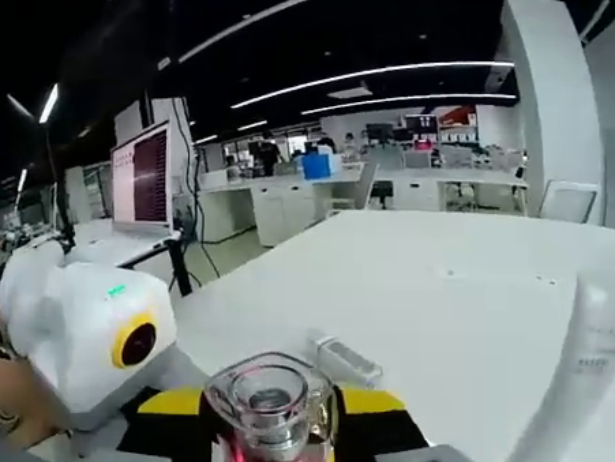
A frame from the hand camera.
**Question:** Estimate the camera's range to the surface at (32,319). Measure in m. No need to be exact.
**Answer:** roughly 0.07 metres

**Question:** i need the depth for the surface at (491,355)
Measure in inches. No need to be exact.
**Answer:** roughly 11 inches

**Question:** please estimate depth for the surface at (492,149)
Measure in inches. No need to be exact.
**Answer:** roughly 154 inches

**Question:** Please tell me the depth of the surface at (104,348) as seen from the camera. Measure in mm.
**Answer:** roughly 80 millimetres

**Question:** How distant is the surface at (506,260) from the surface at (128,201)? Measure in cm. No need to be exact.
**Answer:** roughly 90 centimetres

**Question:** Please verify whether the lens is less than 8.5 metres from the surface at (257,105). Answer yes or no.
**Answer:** yes

